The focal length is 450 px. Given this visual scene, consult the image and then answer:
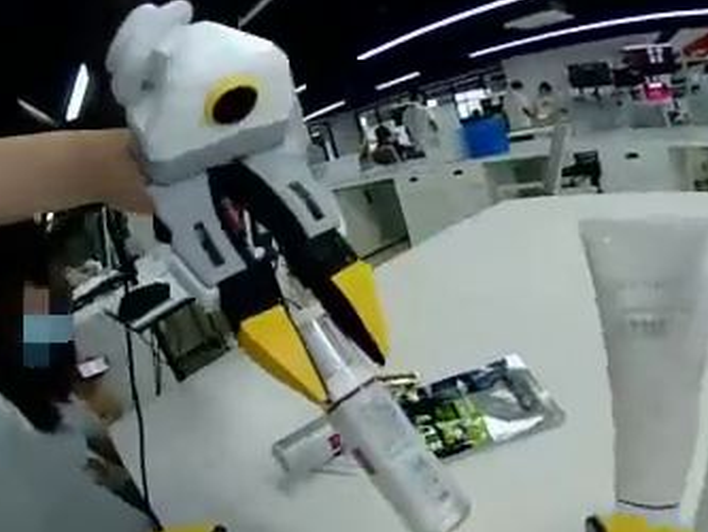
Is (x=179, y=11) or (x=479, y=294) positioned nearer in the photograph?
(x=179, y=11)

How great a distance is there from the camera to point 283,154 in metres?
0.234

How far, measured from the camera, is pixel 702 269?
14.1cm

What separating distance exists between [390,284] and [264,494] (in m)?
0.519

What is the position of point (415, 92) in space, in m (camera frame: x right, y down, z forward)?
(0.766, -2.345, 5.657)

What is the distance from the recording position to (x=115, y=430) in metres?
0.576

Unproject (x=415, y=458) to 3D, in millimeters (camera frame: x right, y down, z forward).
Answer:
(26, 83, 179)

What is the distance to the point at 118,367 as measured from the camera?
171.2cm

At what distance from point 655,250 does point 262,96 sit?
0.603 ft

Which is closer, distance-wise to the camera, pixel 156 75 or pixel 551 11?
pixel 156 75

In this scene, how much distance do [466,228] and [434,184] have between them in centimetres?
199.9

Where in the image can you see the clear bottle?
(392, 439)

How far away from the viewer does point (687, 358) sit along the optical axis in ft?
0.498

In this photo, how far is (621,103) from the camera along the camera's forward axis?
3637mm

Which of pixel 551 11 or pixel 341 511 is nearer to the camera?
pixel 341 511

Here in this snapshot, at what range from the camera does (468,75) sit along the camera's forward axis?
215.00 inches

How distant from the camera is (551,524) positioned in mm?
226

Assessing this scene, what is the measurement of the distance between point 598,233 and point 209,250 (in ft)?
0.571
